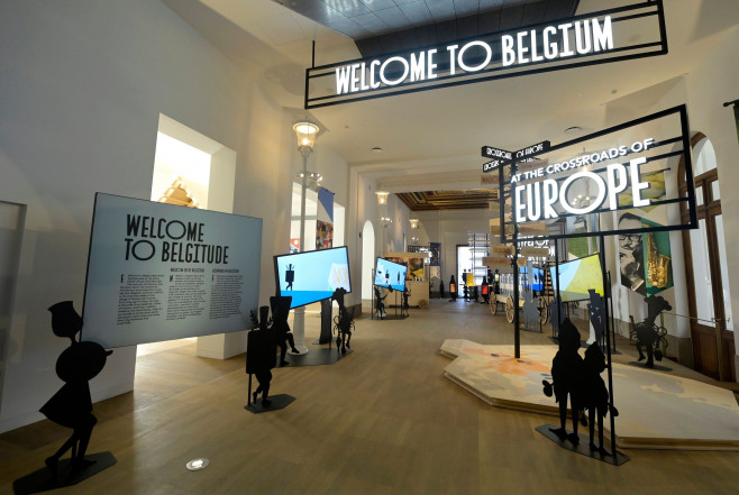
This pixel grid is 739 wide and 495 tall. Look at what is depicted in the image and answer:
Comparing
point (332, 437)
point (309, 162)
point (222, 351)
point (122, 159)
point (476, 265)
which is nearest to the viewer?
point (332, 437)

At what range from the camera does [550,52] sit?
2461mm

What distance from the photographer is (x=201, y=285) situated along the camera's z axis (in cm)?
268

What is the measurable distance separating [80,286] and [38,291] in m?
0.26

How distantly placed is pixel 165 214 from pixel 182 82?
2.04 meters

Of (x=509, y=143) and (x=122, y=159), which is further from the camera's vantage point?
(x=509, y=143)

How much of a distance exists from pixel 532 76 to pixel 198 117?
14.9 ft

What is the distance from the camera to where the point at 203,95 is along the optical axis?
3832mm

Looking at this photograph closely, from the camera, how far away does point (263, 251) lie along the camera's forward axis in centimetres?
471

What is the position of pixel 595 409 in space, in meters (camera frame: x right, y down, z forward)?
(1.67, 1.19, 2.25)

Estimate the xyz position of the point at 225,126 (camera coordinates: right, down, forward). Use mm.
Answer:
(-1953, -1641, 4125)

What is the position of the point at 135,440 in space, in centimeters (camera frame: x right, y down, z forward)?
(-166, 137, 216)

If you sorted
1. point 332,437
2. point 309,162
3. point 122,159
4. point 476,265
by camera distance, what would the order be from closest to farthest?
point 332,437 → point 122,159 → point 309,162 → point 476,265

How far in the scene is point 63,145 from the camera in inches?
99.3

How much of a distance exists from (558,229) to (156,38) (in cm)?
1391

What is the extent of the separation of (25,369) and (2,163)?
1538mm

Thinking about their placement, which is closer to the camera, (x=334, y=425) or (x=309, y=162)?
(x=334, y=425)

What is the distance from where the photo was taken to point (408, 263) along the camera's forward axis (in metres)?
11.3

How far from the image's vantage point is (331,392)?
309 centimetres

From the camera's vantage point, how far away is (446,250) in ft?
56.0

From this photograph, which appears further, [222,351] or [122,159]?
[222,351]

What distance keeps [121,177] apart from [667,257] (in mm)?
7562

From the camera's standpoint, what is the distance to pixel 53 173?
2459 mm
